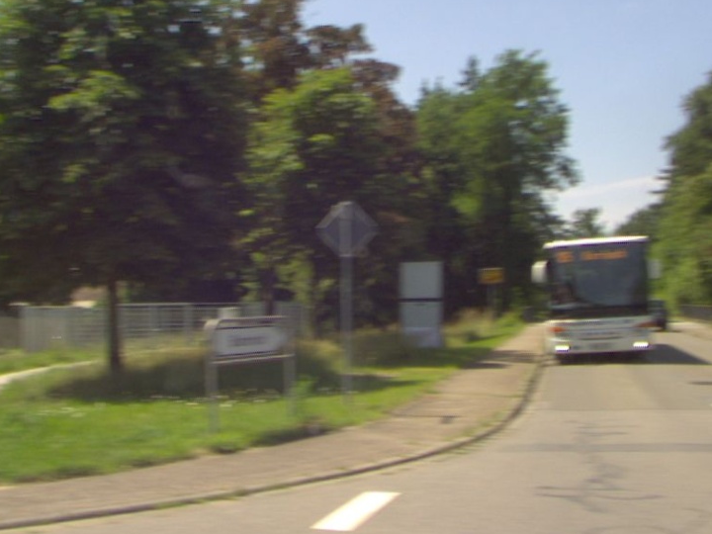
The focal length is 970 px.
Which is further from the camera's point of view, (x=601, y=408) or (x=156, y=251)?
(x=156, y=251)

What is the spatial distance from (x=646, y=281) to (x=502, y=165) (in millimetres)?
40660

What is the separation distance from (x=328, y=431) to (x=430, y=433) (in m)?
1.27

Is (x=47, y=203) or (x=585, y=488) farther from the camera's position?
(x=47, y=203)

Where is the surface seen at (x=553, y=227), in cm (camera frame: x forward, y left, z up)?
(7054, -1384, 260)

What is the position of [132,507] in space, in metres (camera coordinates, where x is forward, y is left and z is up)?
(7.33, 1.75, -1.80)

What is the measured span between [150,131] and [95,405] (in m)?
5.32

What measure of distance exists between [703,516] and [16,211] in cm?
1400

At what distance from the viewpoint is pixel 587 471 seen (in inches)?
367

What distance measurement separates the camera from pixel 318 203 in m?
23.6

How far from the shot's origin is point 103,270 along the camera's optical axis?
18.7m

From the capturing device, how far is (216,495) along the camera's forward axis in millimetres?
7844

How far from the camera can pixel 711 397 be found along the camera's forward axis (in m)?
16.6

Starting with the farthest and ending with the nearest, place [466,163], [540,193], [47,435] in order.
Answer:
[540,193] > [466,163] > [47,435]

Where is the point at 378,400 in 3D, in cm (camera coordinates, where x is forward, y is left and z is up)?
(1422, -30, -189)

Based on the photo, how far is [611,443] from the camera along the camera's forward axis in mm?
11354

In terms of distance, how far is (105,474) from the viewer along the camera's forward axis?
8981mm

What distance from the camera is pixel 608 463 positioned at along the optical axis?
9.81m

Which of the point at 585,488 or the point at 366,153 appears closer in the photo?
the point at 585,488

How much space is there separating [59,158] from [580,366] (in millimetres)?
14416

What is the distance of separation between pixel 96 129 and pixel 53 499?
11.2 meters

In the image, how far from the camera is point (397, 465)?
9774 millimetres

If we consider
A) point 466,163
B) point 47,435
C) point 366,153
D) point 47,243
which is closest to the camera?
point 47,435
